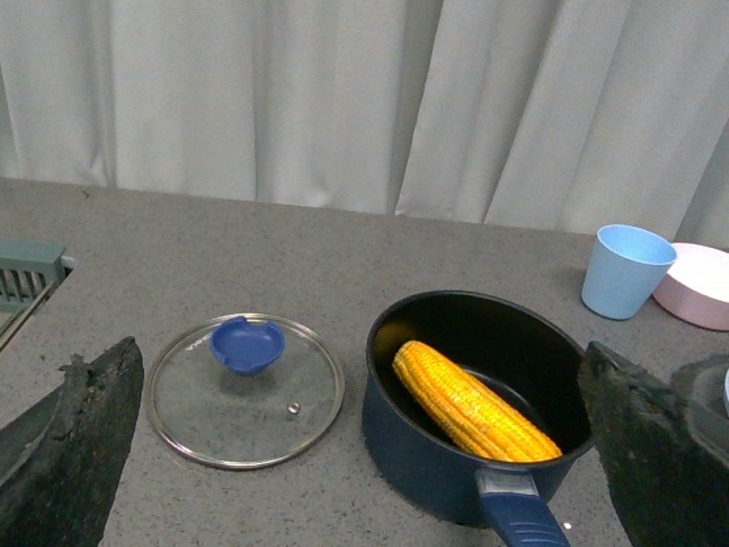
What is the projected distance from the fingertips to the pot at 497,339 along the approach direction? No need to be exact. about 28cm
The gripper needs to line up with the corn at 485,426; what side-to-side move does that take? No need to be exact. right by 11cm
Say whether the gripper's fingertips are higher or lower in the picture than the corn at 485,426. higher
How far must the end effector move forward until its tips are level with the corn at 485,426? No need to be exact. about 17cm
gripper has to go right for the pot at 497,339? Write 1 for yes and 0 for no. 1
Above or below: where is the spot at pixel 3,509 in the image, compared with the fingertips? below
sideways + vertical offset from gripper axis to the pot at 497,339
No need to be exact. right by 15cm; down by 21cm
